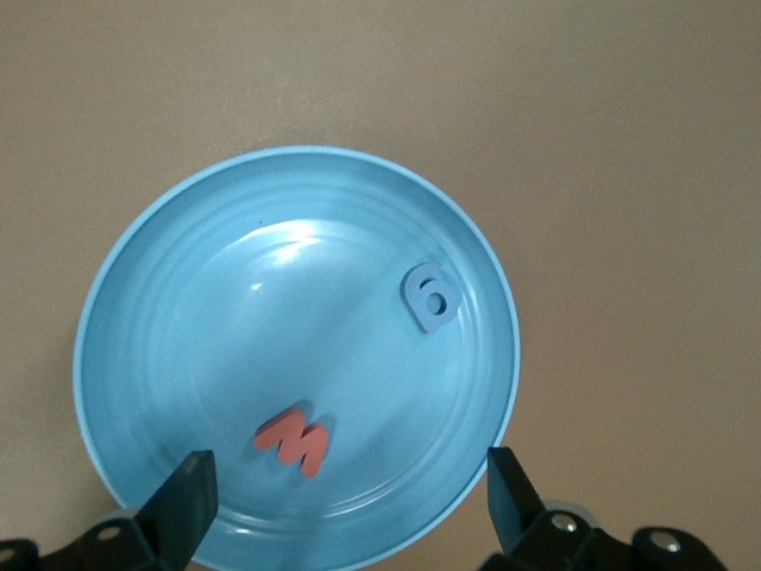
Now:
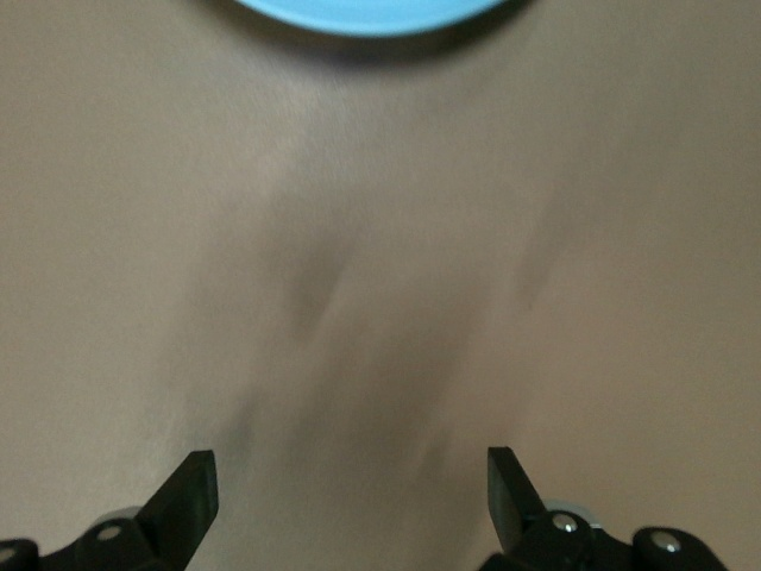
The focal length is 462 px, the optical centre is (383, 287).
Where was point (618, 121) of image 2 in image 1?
out of view
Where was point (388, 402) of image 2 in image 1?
out of view
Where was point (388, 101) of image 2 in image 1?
out of view
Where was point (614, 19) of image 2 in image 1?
[455, 536]
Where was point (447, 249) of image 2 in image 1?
out of view
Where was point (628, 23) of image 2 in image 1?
[465, 539]
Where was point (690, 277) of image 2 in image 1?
out of view
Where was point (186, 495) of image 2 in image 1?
on the gripper
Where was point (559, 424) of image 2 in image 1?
out of view
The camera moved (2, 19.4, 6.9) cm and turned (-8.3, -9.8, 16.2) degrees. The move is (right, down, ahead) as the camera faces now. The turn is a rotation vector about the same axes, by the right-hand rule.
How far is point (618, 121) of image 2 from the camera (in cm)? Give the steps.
Match in image 1: out of view, so can't triangulate
Depth by eye ≈ 20.1 cm
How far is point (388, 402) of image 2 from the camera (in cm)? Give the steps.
Match in image 1: out of view, so can't triangulate
Depth by eye ≈ 21.4 cm
